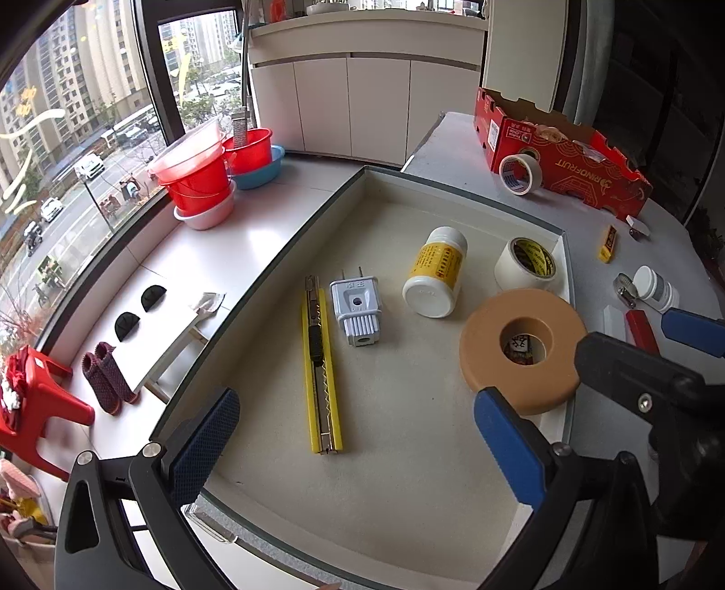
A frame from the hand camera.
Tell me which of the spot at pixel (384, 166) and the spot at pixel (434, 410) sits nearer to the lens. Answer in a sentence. Between the spot at pixel (384, 166) and the spot at pixel (434, 410), the lens is nearest to the spot at pixel (434, 410).
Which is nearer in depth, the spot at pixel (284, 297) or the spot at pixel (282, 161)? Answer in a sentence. Between the spot at pixel (284, 297) and the spot at pixel (282, 161), the one closer to the camera is the spot at pixel (284, 297).
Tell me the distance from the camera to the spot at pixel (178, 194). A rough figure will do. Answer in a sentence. In this image, the depth of the spot at pixel (178, 194) is roughly 95 centimetres.
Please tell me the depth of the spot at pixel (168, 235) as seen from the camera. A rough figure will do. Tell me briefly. The spot at pixel (168, 235) sits 113 centimetres from the camera.
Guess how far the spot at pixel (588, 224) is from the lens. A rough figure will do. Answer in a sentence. The depth at the spot at pixel (588, 224) is 28 centimetres.
